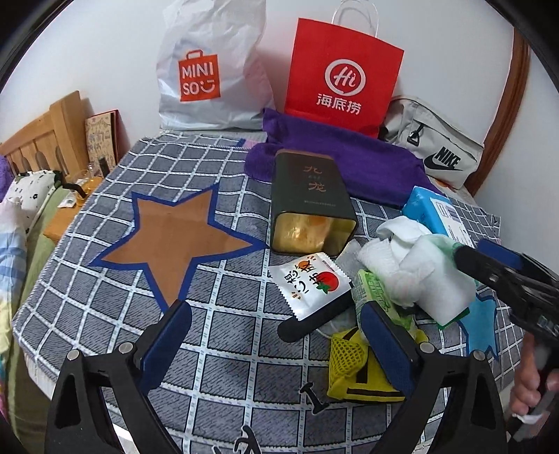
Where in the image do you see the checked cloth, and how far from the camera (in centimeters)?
(224, 353), 15.6 centimeters

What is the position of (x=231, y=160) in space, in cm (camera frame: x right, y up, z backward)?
(-7.1, 13.2, -32.2)

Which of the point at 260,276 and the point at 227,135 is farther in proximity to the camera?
the point at 227,135

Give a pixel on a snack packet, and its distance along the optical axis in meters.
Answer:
[309,283], 0.194 meters

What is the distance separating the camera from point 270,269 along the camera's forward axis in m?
0.21

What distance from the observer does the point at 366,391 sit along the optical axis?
13.0 cm

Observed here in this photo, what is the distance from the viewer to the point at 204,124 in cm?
37.5

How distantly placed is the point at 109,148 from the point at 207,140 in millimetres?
481

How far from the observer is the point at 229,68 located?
10.55 inches

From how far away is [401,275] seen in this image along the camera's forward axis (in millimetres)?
152

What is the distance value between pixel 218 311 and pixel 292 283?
0.07 meters

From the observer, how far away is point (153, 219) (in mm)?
229

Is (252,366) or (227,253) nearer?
(252,366)

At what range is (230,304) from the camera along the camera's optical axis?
0.599ft

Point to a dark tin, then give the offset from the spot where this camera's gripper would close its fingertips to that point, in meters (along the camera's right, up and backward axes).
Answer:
(309, 204), offset (0.030, 0.069, -0.058)

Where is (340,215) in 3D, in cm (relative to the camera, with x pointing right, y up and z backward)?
(5.8, 2.5, -18.7)

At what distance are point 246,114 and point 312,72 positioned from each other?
164 mm

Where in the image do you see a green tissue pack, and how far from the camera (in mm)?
[376, 292], 167 mm

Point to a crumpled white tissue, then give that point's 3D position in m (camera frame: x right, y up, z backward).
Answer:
[395, 255], at (0.110, -0.012, -0.177)

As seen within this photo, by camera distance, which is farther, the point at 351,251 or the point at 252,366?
the point at 351,251

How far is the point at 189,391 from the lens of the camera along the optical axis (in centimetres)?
12.9

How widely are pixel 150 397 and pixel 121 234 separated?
0.592 feet
